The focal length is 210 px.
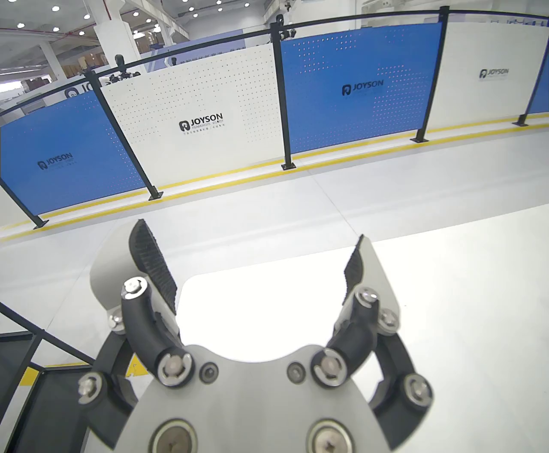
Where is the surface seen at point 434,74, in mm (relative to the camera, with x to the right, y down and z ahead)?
(1635, -1442, 1759)

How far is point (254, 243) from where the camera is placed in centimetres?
142.9

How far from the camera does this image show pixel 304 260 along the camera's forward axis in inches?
18.20

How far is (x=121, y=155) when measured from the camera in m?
1.910

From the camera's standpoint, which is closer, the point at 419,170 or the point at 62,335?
the point at 62,335

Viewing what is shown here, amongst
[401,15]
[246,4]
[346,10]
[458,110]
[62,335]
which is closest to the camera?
[62,335]

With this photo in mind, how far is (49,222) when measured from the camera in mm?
2146

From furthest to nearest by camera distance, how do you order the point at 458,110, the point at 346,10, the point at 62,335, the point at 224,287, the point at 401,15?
the point at 346,10 > the point at 458,110 > the point at 401,15 > the point at 62,335 > the point at 224,287

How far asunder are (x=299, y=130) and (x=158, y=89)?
1279 millimetres

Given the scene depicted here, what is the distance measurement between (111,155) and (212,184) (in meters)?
0.984

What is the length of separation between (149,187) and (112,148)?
46.9 centimetres

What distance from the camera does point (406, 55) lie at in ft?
5.417

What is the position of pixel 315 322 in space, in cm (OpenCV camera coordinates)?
(9.8, 16.4, 35.5)

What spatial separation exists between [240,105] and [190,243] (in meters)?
1.271

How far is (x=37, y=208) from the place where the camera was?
2.040 m

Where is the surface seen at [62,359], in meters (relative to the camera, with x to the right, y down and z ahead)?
(-1.059, 0.703, 1.002)

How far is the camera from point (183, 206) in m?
1.923

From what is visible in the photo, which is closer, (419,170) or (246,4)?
(419,170)

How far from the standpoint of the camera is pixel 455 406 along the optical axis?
235mm

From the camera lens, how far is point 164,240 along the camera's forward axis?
1.627 meters

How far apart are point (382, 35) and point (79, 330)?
3046mm

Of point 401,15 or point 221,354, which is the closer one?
point 221,354

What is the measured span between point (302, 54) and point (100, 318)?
2.381 meters
